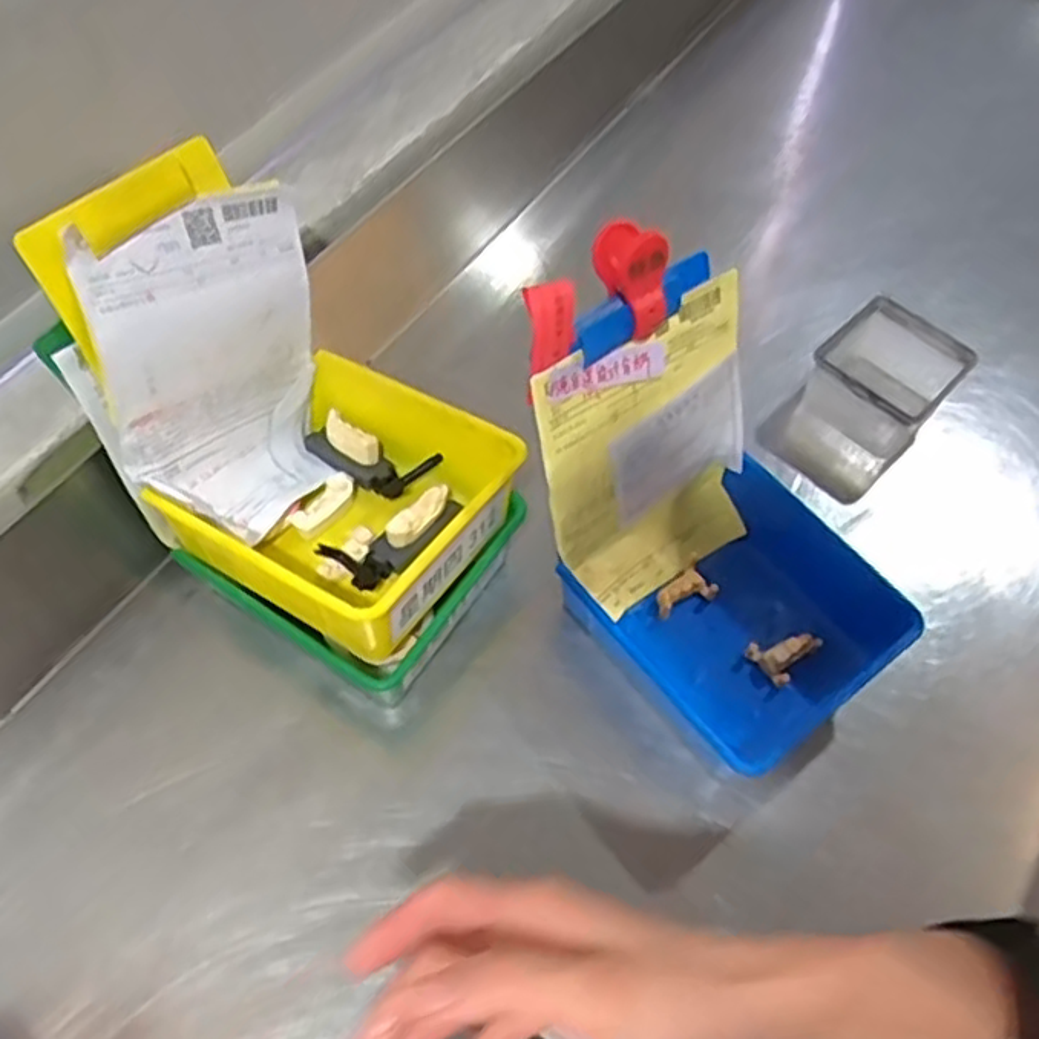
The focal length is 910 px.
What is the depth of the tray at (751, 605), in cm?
58.2
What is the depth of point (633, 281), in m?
0.467
